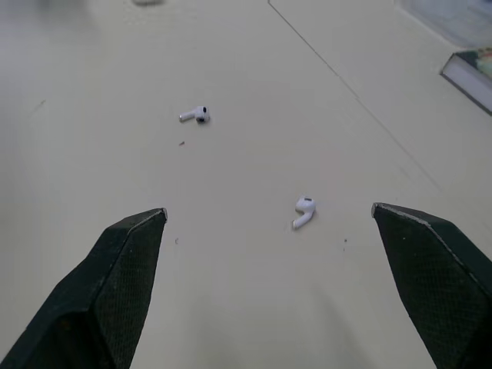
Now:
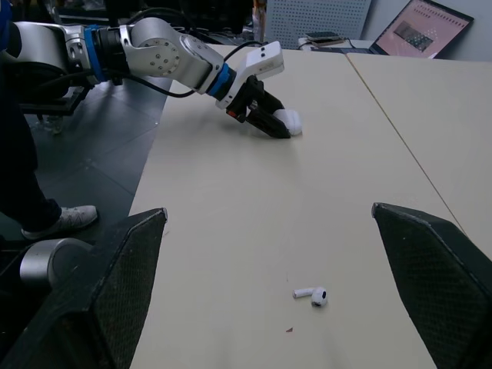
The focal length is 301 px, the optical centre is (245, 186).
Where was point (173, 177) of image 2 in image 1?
[33, 55]
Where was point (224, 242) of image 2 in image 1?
[107, 96]
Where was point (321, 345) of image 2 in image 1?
[214, 146]
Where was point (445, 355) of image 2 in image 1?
on the gripper
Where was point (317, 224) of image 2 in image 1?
[195, 66]
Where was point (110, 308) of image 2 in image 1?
on the gripper
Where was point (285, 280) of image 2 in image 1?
[173, 111]
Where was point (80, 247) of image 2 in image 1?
out of view
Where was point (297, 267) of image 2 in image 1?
[182, 100]
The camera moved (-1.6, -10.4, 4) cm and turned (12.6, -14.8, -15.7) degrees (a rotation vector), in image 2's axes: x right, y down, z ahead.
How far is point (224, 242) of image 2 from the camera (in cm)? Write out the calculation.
In image 1: (107, 96)
Lens distortion: small
Without the rotation = (107, 96) rotated by (-12.6, 14.8, 15.7) degrees = (213, 148)
Disparity in y = 148 − 242 = -94 px
Pixels from centre = 148 − 186 = -38 px
Depth = (focal length × move down − pixels from centre × move ahead) / disparity = (301 × (-10.4) − (-38) × 4) / (-94) = (-3130.4 − (-152)) / (-94) = -2978.4 / (-94) = 31.7 cm
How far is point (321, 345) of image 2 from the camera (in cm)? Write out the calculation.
In image 1: (214, 146)
Lens distortion: small
Without the rotation = (214, 146) rotated by (-12.6, 14.8, 15.7) degrees = (294, 216)
Disparity in y = 216 − 345 = -129 px
Pixels from centre = 216 − 186 = 30 px
Depth = (focal length × move down − pixels from centre × move ahead) / disparity = (301 × (-10.4) − 30 × 4) / (-129) = (-3130.4 − 120) / (-129) = -3250.4 / (-129) = 25.2 cm
